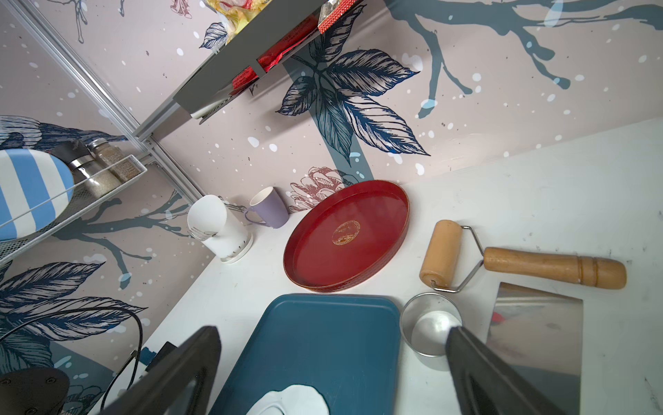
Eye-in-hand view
**Vector, fingertips to the dough, camera axes x right, y down, z forward, centimetres.**
(-4.5, 18.3, 20.3)

**Work out the vector from the gripper's fingertips to the wooden roller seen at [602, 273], giving x, y, z in centimetres along the camera axes x right, y down, z forward.**
(26.5, 1.2, 13.3)

